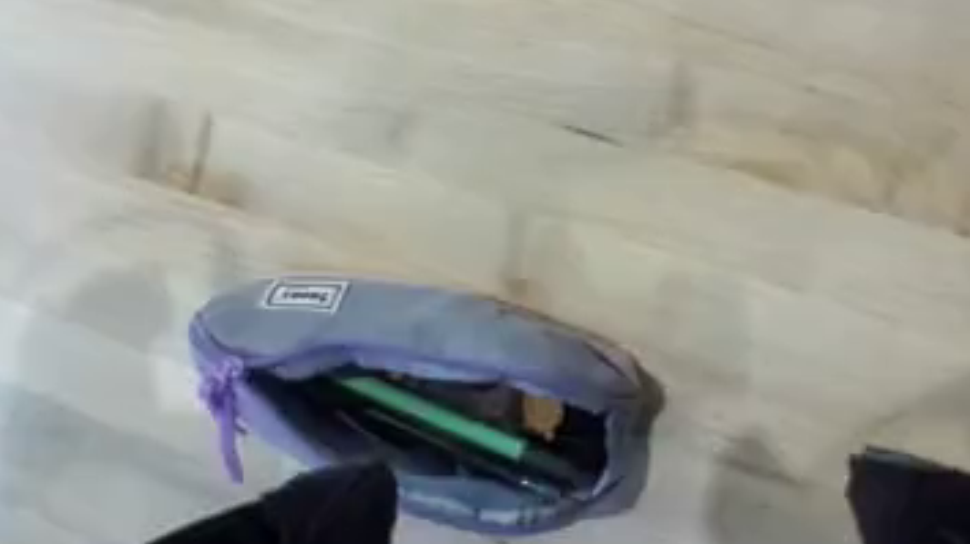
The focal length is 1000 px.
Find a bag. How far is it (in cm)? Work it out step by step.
Pixel: (359, 397)
Edges: (194, 353), (649, 449)
Size in pixels = √((649 - 194)² + (449 - 353)²) = 465 px
Actual size ≈ 21.5 cm
Distance = focal length × actual size / size in pixels = 1000 × 21.5 / 465 = 46.2 cm
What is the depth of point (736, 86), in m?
0.484
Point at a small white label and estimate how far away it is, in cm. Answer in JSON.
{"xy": [296, 293], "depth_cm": 47.8}
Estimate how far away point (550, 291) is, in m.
0.505
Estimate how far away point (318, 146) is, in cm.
53.8
